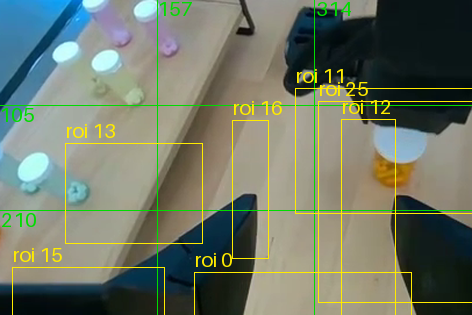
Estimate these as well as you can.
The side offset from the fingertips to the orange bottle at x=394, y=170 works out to 8.5 cm to the right.
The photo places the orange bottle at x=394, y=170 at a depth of 34.9 cm.
